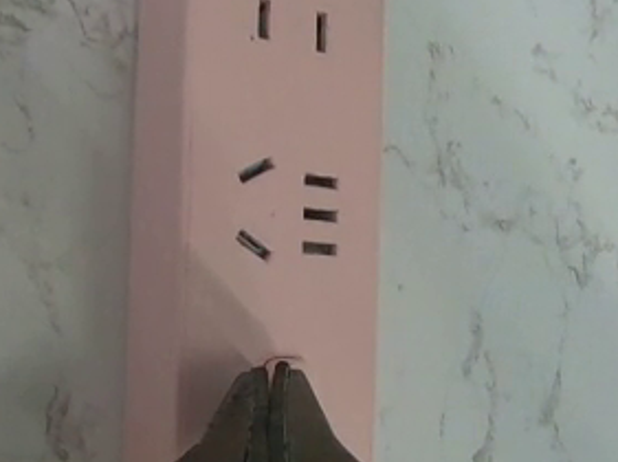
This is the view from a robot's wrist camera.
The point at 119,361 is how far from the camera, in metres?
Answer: 0.168 metres
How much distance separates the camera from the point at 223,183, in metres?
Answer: 0.152 metres
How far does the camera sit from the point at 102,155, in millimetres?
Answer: 169 millimetres
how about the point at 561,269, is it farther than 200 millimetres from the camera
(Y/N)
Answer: Y
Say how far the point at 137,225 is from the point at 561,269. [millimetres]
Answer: 131 millimetres
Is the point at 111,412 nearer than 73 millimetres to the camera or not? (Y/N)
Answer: N
